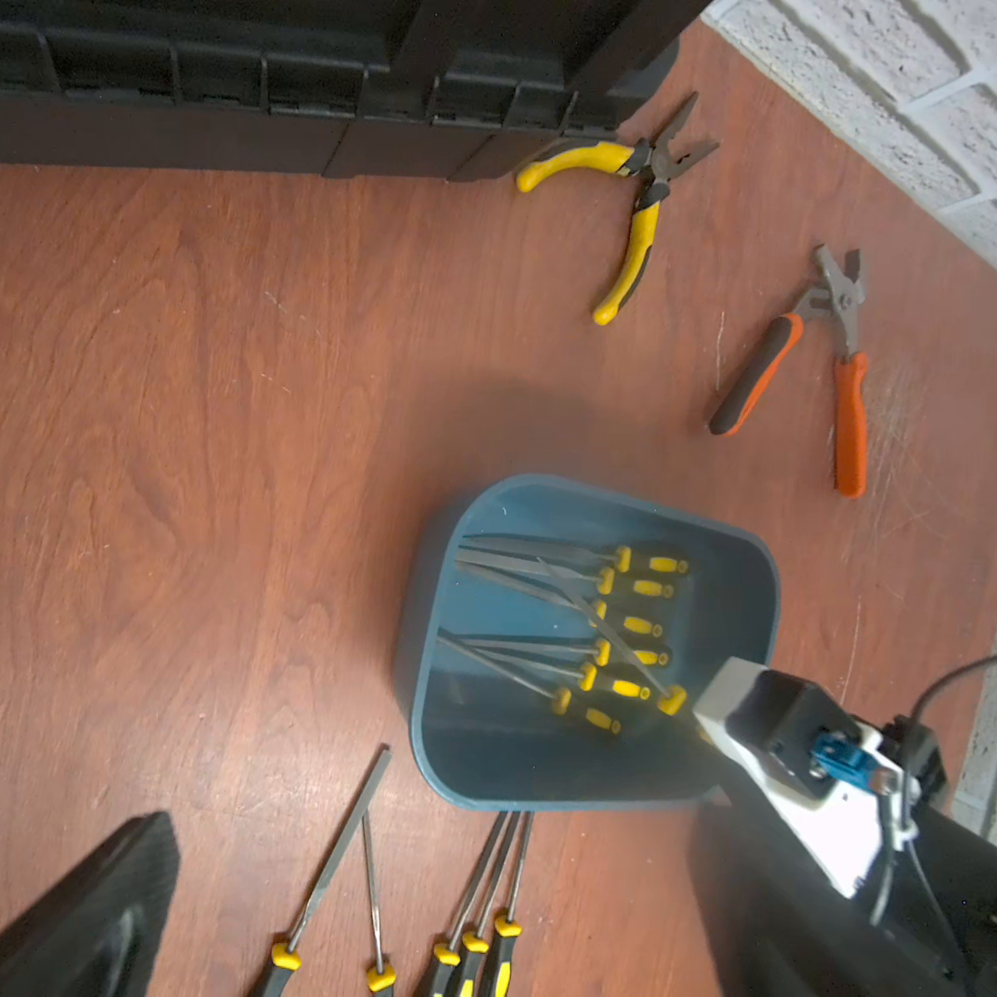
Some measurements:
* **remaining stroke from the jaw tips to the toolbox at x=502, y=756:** 17.2 cm
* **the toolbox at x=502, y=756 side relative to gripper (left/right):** Right
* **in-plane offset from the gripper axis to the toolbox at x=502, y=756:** 3.8 cm right / 18.0 cm down
